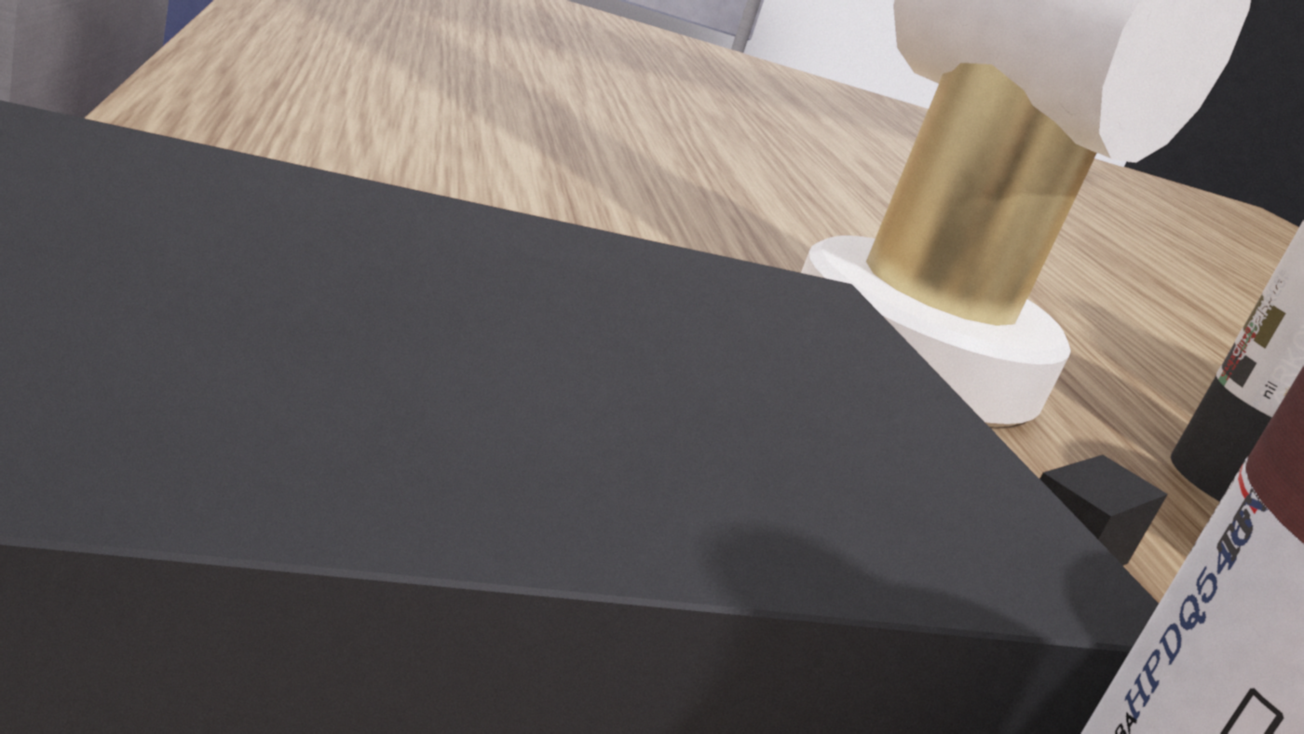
Relative to the camera, the point at x=334, y=654 sits at a depth of 7 inches.
Between the point at x=1186, y=360 and the point at x=1099, y=387, the object deeper in the scene is the point at x=1186, y=360.
The segment joining the point at x=1044, y=500 and the point at x=1238, y=519 has a length of 5 inches.
The picture puts the point at x=100, y=180 at a depth of 10 inches.
In the comparison between the point at x=489, y=667 and the point at x=1044, y=500, the closer to the camera is the point at x=489, y=667.
The distance between the lens and the point at x=1238, y=519 is 6 inches.
